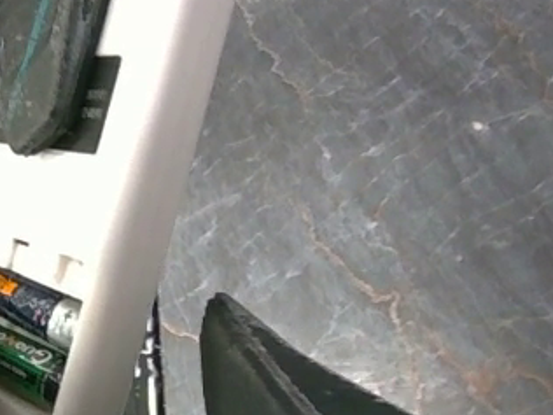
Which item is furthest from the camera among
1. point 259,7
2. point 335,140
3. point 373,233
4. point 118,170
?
point 259,7

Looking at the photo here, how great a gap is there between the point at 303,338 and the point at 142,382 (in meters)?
0.081

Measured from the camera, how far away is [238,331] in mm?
116

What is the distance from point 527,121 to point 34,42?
252 millimetres

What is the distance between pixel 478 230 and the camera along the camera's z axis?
1.068 feet

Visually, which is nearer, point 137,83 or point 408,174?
point 137,83

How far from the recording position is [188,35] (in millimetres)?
120

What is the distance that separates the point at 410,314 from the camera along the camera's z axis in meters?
0.323

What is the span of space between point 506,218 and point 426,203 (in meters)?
0.031

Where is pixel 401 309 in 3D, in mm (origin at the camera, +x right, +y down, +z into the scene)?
(48, 41, 325)

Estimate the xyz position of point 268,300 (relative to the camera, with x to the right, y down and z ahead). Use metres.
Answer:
(-0.005, 0.042, 0.350)

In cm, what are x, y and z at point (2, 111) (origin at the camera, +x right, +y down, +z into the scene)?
(-4.8, -1.7, 12.6)

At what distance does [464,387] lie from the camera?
0.304m

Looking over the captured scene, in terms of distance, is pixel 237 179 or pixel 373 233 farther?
pixel 237 179

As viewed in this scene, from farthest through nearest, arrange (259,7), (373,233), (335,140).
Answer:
(259,7) > (335,140) > (373,233)

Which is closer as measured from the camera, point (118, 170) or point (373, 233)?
point (118, 170)

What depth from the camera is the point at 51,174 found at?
127 millimetres

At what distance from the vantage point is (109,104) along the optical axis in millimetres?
121

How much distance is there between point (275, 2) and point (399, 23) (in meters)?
0.072

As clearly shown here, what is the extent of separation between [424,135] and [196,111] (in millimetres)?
240

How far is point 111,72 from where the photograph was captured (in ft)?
0.400

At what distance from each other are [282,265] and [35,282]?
23.0cm

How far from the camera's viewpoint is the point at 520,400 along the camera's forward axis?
0.968ft
